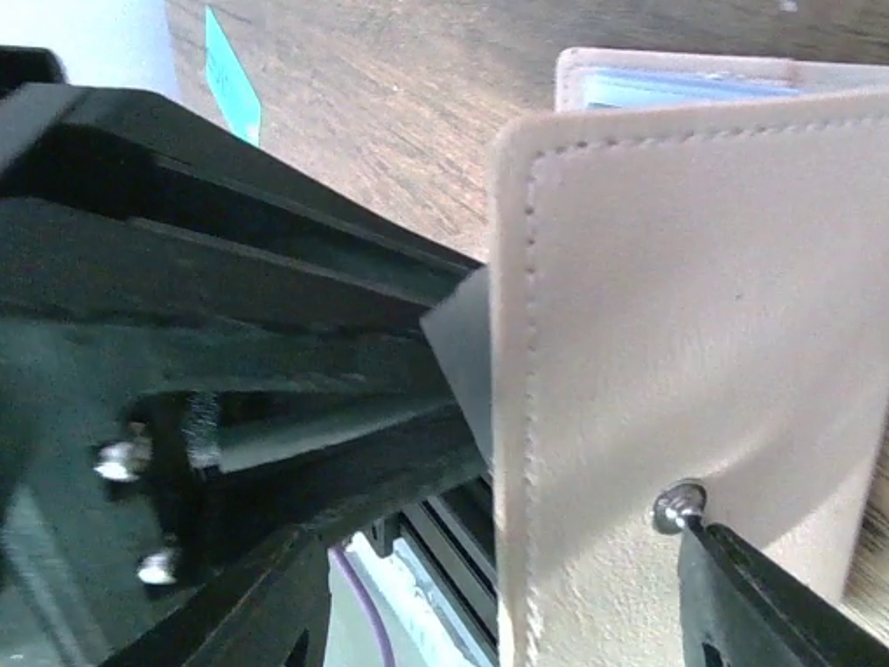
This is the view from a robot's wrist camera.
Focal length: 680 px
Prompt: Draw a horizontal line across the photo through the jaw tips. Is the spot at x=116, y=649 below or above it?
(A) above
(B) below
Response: (B)

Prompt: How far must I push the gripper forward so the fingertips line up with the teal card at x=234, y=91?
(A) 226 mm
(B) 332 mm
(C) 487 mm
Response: (B)

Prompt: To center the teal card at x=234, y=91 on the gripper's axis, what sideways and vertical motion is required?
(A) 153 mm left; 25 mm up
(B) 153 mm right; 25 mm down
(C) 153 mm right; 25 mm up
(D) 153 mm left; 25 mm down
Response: (A)

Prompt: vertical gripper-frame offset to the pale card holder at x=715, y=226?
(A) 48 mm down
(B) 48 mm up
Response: (B)

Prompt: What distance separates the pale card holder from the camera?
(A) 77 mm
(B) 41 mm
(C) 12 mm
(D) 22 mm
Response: (A)

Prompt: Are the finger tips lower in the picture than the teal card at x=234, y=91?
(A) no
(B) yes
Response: (B)

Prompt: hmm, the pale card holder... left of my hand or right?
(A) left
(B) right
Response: (B)

